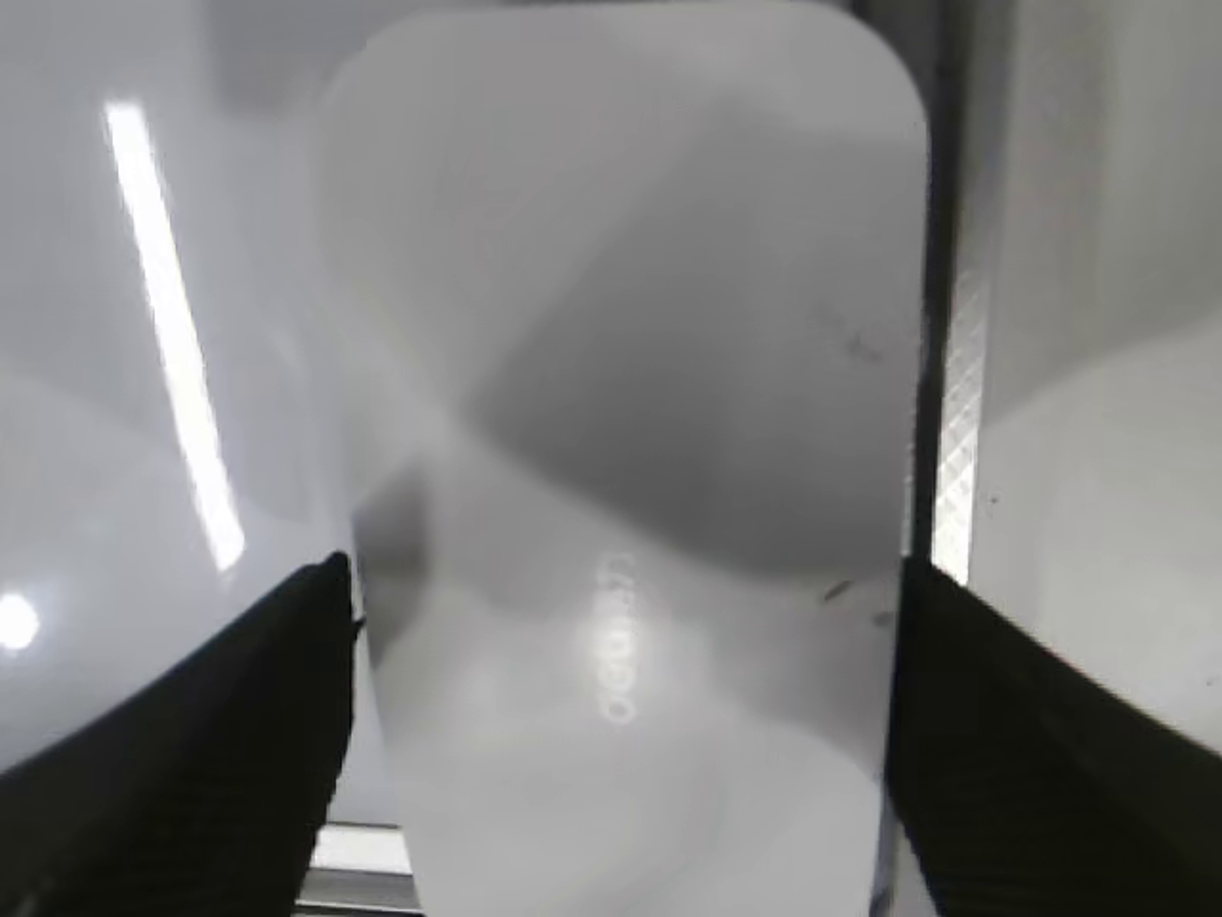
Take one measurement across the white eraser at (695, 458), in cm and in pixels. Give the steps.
Physical size: about 5.9 cm
Edges: (352, 458), (911, 458)
Size in the image = 911 - 352 = 559 px
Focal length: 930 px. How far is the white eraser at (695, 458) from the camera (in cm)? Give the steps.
Distance = focal length * physical size / size in the image = 930 * 5.9 / 559 = 9.8 cm
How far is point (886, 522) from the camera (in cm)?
9.7
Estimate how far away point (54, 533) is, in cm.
15.2
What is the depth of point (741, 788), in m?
0.112
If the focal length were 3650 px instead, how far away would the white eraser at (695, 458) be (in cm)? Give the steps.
Distance = focal length * physical size / size in the image = 3650 * 5.9 / 559 = 38.5 cm
